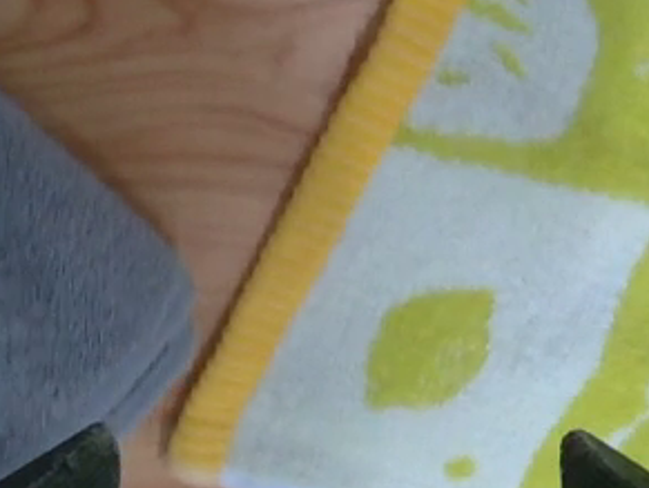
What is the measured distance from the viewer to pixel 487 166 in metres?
0.199

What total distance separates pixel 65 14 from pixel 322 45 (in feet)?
0.167

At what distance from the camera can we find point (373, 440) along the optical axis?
8.94 inches

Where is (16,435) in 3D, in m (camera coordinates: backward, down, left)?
(-0.175, 0.039, 0.063)

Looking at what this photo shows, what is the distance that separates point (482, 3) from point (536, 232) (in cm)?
5.6

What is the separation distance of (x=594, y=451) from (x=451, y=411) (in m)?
0.102

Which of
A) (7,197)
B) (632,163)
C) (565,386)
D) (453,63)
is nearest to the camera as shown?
(7,197)

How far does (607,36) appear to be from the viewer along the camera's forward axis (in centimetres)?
19.7

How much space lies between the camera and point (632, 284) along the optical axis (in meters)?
0.225

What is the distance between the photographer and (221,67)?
0.598ft

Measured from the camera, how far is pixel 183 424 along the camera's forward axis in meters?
0.212

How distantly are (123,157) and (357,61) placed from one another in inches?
2.09

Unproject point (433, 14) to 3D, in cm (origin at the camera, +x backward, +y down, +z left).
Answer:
(-18.4, -4.7, -2.3)

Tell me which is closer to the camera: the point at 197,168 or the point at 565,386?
the point at 197,168

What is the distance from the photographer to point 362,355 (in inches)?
8.41

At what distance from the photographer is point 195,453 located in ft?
0.707

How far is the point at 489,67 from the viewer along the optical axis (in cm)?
19.1

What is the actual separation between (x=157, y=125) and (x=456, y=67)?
6.4cm

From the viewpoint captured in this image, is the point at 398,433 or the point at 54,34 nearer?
the point at 54,34

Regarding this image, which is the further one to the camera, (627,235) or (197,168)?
(627,235)

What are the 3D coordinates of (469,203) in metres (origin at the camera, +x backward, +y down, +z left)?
(-0.203, -0.009, -0.034)

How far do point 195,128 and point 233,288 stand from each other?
3.9 centimetres

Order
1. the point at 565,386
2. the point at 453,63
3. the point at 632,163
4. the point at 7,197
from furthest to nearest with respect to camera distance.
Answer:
1. the point at 565,386
2. the point at 632,163
3. the point at 453,63
4. the point at 7,197
